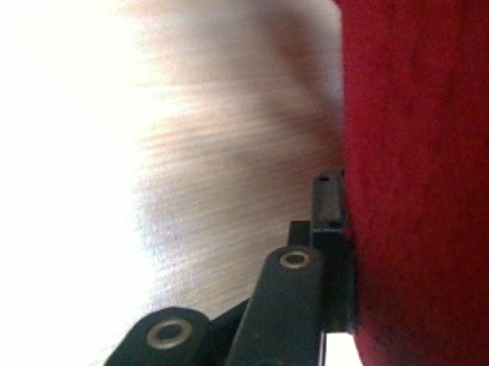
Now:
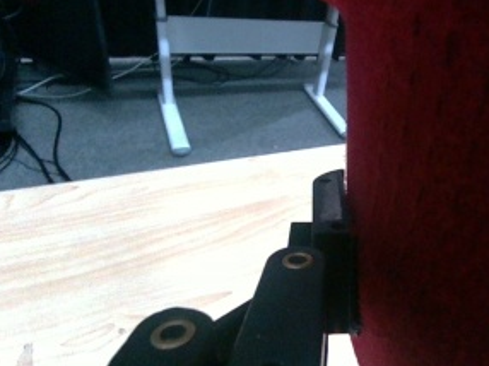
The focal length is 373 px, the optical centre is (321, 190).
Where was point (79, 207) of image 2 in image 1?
out of view
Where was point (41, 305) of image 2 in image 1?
out of view
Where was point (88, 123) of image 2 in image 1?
out of view
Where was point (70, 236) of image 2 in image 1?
out of view
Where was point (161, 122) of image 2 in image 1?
out of view
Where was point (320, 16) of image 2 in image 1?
out of view
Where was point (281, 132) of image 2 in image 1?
out of view
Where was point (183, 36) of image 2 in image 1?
out of view
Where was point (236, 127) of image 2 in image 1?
out of view
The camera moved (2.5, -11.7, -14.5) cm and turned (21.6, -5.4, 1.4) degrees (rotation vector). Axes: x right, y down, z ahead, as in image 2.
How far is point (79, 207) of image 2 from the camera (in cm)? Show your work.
Same point in image 1: out of view, so can't triangulate
Depth by eye ~ 38.5 cm
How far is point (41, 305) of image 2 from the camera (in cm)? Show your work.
Same point in image 1: out of view, so can't triangulate
Depth by eye ~ 30.1 cm
